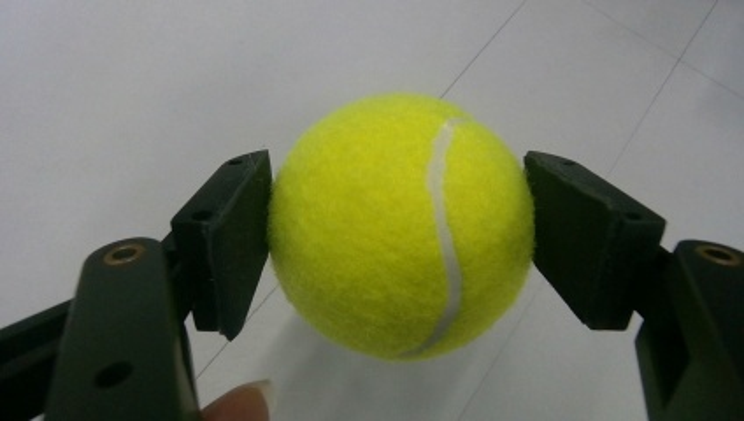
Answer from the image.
[request] Tell me if the yellow-green tennis ball is wider than 20 centimeters.
a) Yes b) No
[reply] b) No
[request] The yellow-green tennis ball — depth?
a) 4 centimeters b) 8 centimeters c) 17 centimeters
[reply] b) 8 centimeters
